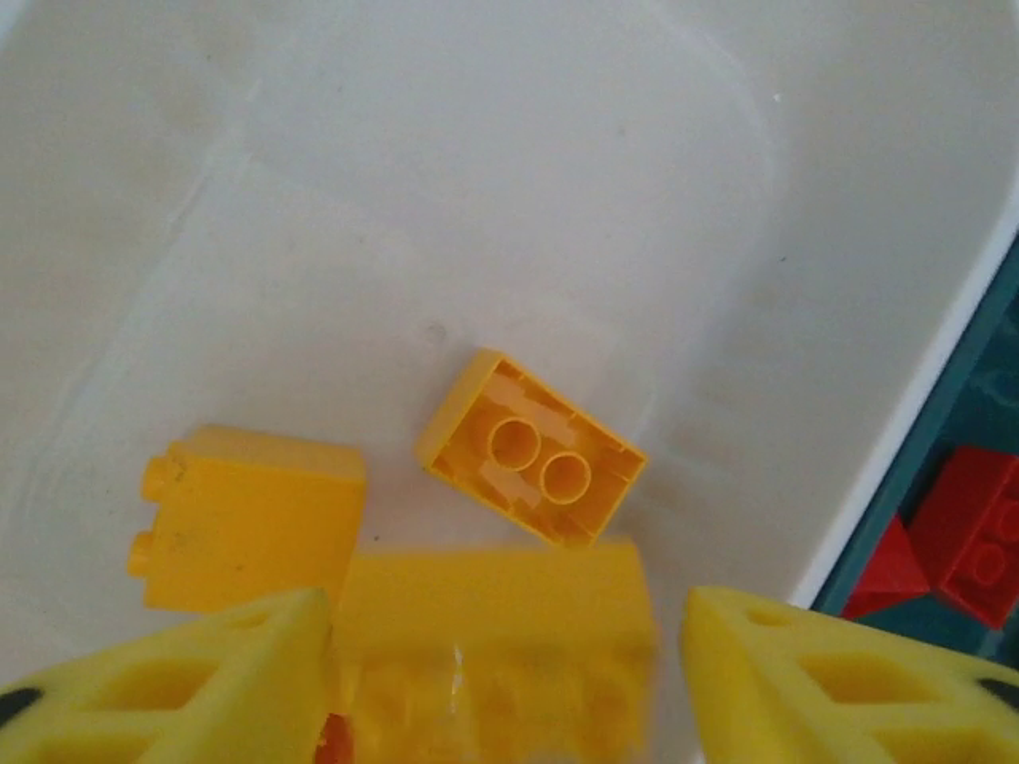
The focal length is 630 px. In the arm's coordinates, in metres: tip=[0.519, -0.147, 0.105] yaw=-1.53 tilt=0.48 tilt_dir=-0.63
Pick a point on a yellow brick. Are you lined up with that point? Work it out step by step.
Yellow brick: at (260, 510)
Where the gripper would land: (505, 620)
Gap right in the picture: about -0.037 m
Gap up in the picture: about 0.009 m
Picture right, in the arm's axes = (cos(yaw), sin(yaw)) = (cos(-1.53), sin(-1.53)) = (0.041, -0.999)
Picture up, in the arm's axes = (-sin(yaw), cos(yaw)) = (0.999, 0.041)
Move = gap right * picture right + gap up * picture up = -0.037 * (0.041, -0.999) + 0.009 * (0.999, 0.041) = (0.007, 0.037) m
Goal = tip + move = (0.519, -0.147) + (0.007, 0.037) = (0.526, -0.110) m
Length of the move = sqrt(0.007^2 + 0.037^2) = 0.038 m
Lined up (within 0.02 m)? 0.038 >= 0.02, so no
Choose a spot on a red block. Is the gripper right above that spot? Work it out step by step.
Red block: at (964, 532)
Where the gripper would land: (505, 620)
Gap right in the picture: about 0.167 m
Gap up in the picture: about -0.020 m (as if seen from straight overhead; perspective puts the point's pixel above the landing spot)
Picture right, in the arm's axes = (cos(yaw), sin(yaw)) = (cos(-1.53), sin(-1.53)) = (0.041, -0.999)
Picture up, in the arm's axes = (-sin(yaw), cos(yaw)) = (0.999, 0.041)
Move = gap right * picture right + gap up * picture up = 0.167 * (0.041, -0.999) + (-0.020) * (0.999, 0.041) = (-0.013, -0.168) m
Goal = tip + move = (0.519, -0.147) + (-0.013, -0.168) = (0.506, -0.315) m
Length of the move = sqrt((-0.013)^2 + (-0.168)^2) = 0.169 m
Lined up (within 0.02 m)? 0.169 >= 0.02, so no
